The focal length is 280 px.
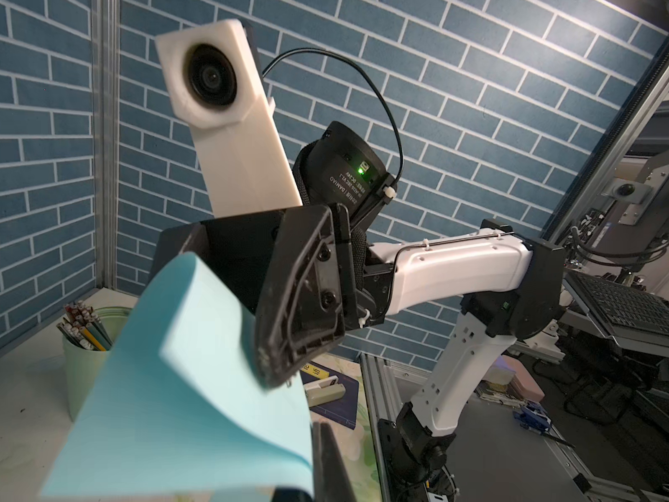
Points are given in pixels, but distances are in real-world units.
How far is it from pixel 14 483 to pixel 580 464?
3.739 feet

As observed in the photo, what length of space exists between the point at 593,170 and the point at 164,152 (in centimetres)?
90.9

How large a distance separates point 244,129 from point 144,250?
706 millimetres

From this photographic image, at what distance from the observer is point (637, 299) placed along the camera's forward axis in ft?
2.185

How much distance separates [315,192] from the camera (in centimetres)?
20.9

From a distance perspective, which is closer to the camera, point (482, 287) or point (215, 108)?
point (215, 108)

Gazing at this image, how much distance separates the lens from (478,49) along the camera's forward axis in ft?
1.844

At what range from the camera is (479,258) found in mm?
308

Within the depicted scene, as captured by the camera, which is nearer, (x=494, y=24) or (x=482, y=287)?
(x=482, y=287)

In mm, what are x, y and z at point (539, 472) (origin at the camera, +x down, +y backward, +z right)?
(477, -653, 469)

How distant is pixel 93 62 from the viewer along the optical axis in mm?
523

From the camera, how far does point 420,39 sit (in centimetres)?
55.2

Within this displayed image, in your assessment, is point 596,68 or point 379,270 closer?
point 379,270

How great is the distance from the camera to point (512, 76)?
580 mm

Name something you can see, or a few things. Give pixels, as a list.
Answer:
- smooth curl [190, 390]

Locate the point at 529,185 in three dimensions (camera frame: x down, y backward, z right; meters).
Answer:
(-0.130, -0.656, 0.422)

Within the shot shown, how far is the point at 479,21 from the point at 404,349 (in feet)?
2.277

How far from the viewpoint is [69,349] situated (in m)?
0.337
